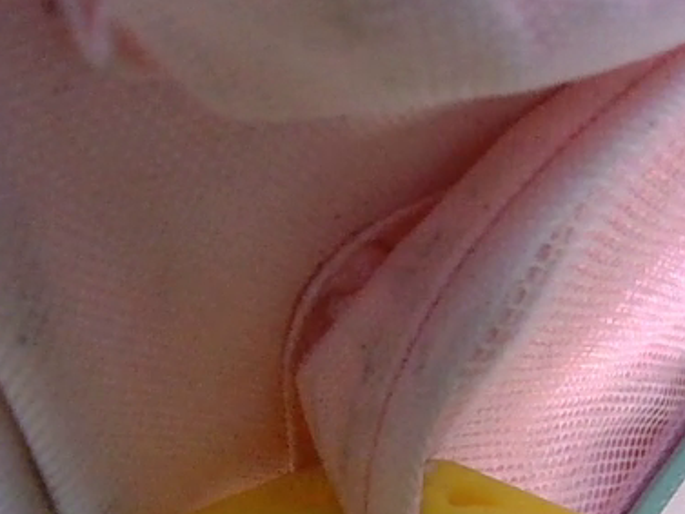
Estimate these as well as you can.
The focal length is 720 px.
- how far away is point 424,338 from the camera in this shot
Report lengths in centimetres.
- 7.1 cm.
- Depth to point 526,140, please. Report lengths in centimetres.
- 7.6 cm.
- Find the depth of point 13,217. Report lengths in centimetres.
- 6.2 cm.
